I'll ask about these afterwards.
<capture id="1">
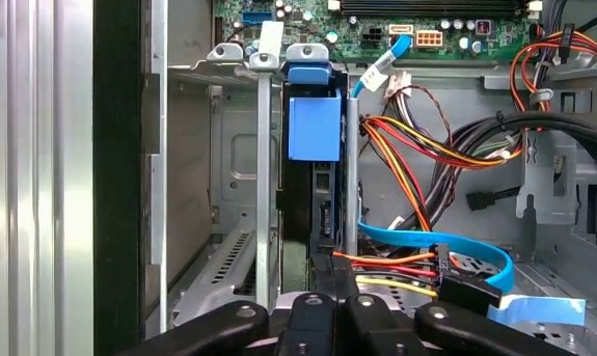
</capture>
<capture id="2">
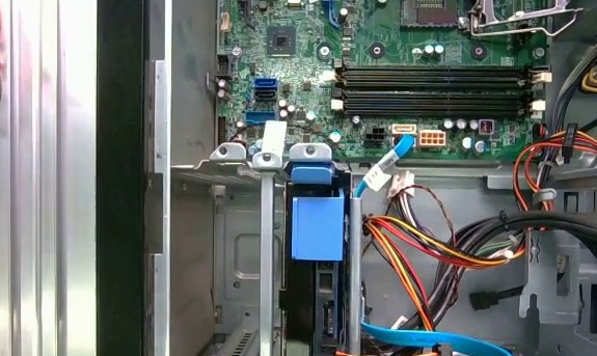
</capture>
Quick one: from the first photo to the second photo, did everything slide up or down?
down

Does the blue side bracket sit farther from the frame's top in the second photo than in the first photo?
yes

